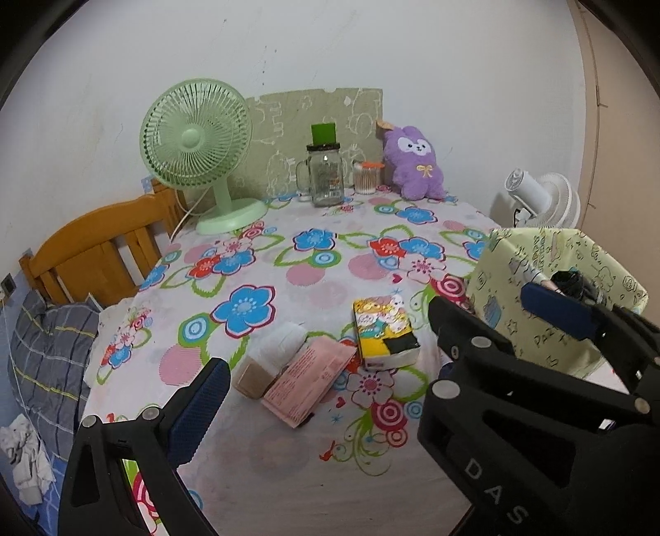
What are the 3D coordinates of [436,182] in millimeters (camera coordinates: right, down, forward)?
(250, -256, 537)

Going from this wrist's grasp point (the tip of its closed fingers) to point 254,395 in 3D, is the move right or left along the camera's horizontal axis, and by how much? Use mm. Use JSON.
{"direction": "left", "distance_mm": 66}

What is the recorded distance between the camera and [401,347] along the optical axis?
205 millimetres

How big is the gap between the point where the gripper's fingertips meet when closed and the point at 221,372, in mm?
57

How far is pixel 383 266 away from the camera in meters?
0.342

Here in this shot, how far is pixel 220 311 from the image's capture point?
0.957 ft

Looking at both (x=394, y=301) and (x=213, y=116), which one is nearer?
(x=394, y=301)

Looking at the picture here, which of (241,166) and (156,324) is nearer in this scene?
(156,324)

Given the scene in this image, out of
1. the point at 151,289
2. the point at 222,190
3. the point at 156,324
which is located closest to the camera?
the point at 156,324

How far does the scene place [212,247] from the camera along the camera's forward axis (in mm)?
439

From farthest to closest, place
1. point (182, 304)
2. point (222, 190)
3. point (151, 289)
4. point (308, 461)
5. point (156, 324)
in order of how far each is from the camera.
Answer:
point (222, 190)
point (151, 289)
point (182, 304)
point (156, 324)
point (308, 461)

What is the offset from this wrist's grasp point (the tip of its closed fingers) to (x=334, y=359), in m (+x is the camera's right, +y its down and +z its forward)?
(0.002, 0.028, 0.089)

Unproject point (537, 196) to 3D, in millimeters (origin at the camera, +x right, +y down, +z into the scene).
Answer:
(632, -285, 556)

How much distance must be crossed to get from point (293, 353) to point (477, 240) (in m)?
0.361

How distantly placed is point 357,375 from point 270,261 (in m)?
0.230

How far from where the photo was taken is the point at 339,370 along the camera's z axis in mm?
213

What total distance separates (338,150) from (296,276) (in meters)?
0.318

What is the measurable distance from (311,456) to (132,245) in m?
0.769

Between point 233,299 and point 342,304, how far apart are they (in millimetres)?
139

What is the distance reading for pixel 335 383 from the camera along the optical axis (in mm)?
210

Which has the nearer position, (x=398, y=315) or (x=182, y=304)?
(x=398, y=315)

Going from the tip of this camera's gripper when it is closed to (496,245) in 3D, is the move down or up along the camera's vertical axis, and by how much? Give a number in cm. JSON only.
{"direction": "up", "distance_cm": 7.5}

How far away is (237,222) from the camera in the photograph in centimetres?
48.9

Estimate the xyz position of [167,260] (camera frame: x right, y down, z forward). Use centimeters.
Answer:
(-32.1, -5.5, 41.7)

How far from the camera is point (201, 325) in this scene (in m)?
0.273

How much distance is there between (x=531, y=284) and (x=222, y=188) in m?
0.557

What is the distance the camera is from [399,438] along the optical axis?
0.164m
